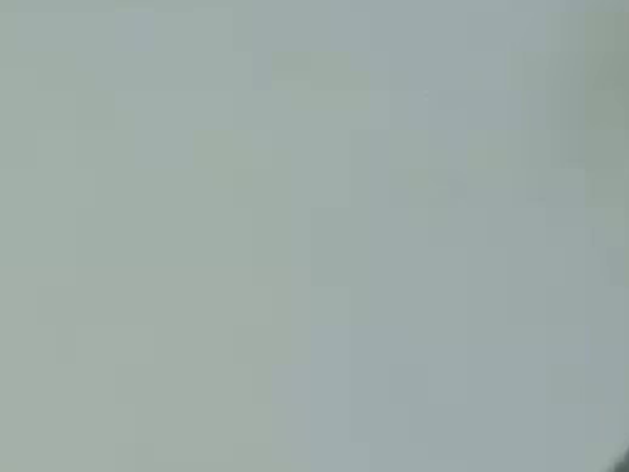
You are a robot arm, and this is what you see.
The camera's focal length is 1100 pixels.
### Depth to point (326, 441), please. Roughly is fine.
~45 cm

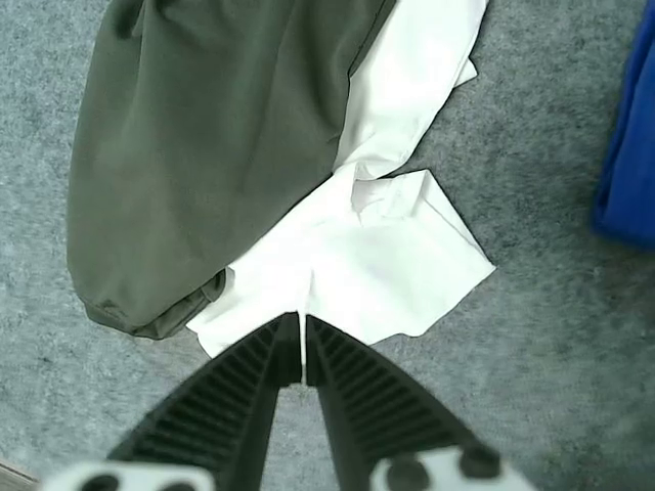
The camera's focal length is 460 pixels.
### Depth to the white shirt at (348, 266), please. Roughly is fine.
~25 cm

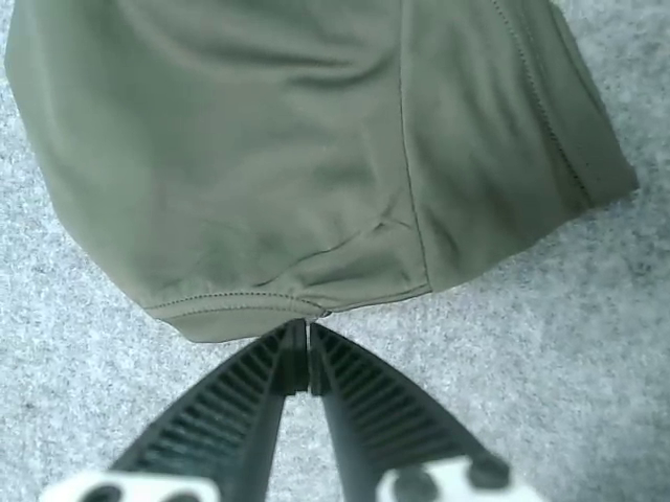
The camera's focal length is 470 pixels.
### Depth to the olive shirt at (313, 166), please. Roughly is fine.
~22 cm

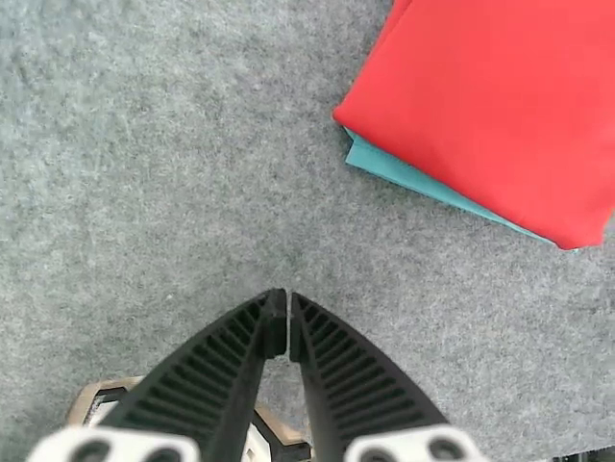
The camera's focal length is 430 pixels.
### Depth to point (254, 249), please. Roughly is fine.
~24 cm

